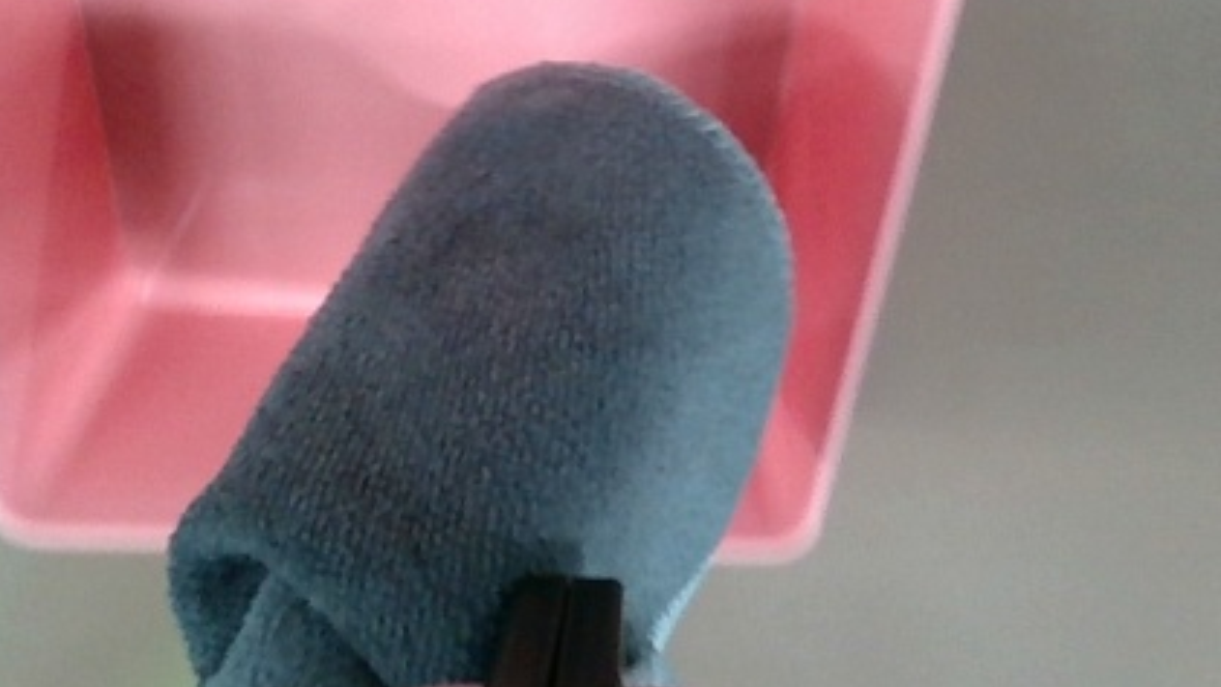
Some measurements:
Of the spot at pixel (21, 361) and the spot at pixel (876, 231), the spot at pixel (876, 231) is higher.
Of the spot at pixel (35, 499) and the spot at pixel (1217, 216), the spot at pixel (35, 499) is higher.
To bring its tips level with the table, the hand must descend 22.8 cm.
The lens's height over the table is 33.2 cm.
